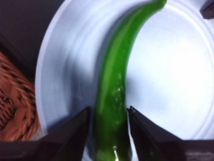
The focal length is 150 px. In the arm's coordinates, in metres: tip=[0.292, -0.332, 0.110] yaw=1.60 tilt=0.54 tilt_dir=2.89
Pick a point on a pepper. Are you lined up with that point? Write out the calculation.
Pepper: pixel (112, 90)
Where the gripper would land: (109, 111)
Offset right in the picture ≈ -0.002 m
Offset up in the picture ≈ 0.015 m
Picture right, in the arm's axes = (cos(yaw), sin(yaw)) = (cos(1.60), sin(1.60)) = (-0.029, 1.000)
Picture up, in the arm's axes = (-sin(yaw), cos(yaw)) = (-1.000, -0.029)
Move = offset right × picture right + offset up × picture up = -0.002 × (-0.029, 1.000) + 0.015 × (-1.000, -0.029) = (-0.015, -0.002) m
Target = tip + move = (0.292, -0.332) + (-0.015, -0.002) = (0.277, -0.334) m
Distance to move = √((-0.015)² + (-0.002)²) = 0.015 m
Lined up (within 0.02 m)? 0.015 < 0.02, so yes
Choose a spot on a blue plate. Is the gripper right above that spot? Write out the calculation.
Blue plate: pixel (66, 43)
Where the gripper would land: (109, 111)
Offset right in the picture ≈ -0.036 m
Offset up in the picture ≈ 0.052 m
Picture right, in the arm's axes = (cos(yaw), sin(yaw)) = (cos(1.60), sin(1.60)) = (-0.029, 1.000)
Picture up, in the arm's axes = (-sin(yaw), cos(yaw)) = (-1.000, -0.029)
Move = offset right × picture right + offset up × picture up = -0.036 × (-0.029, 1.000) + 0.052 × (-1.000, -0.029) = (-0.051, -0.038) m
Target = tip + move = (0.292, -0.332) + (-0.051, -0.038) = (0.241, -0.370) m
Distance to move = √((-0.051)² + (-0.038)²) = 0.064 m
Lined up (within 0.02 m)? 0.064 ≥ 0.02, so no
